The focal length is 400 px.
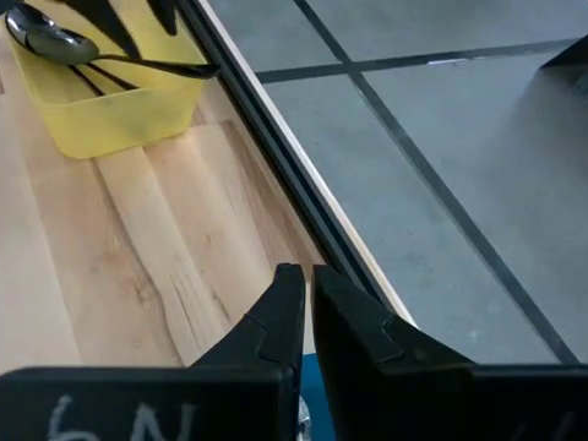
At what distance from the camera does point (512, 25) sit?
256.0cm

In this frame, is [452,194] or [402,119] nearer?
[452,194]

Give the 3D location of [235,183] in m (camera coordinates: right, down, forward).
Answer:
(-0.049, -0.032, 0.336)

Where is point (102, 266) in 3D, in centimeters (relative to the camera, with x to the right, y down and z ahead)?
(-13.2, 3.2, 27.0)

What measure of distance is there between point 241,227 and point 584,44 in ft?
8.99

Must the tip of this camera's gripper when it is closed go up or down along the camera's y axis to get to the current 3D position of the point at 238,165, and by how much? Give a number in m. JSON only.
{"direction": "up", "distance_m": 0.065}

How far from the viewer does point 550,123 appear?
2086mm

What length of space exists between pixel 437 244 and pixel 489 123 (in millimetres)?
847

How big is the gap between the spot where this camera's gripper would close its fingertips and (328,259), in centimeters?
21.0

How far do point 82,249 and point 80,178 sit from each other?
62 mm

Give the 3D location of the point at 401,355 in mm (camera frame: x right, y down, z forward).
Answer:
(17, 21, 63)

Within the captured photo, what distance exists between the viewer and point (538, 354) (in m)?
1.34

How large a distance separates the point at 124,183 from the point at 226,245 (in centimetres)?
9.5

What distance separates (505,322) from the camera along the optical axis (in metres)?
1.37

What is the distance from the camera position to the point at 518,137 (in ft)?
6.40

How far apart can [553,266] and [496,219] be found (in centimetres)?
26.5

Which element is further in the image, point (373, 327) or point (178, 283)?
point (178, 283)

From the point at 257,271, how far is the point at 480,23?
2.77 m

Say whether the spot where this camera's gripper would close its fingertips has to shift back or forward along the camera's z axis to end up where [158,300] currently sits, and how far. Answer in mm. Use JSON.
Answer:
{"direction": "forward", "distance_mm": 159}

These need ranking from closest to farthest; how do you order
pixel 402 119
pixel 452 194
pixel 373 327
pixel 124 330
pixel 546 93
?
pixel 373 327 → pixel 124 330 → pixel 452 194 → pixel 402 119 → pixel 546 93

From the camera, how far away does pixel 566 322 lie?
1.44 metres

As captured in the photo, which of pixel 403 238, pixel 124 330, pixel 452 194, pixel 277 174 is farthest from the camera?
pixel 452 194

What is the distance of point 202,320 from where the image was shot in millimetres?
270

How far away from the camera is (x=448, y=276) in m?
1.41

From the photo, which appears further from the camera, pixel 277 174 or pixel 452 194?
pixel 452 194

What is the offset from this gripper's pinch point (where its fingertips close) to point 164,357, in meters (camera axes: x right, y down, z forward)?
(-0.088, 0.069, 0.141)

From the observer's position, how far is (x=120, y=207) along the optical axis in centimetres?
29.6
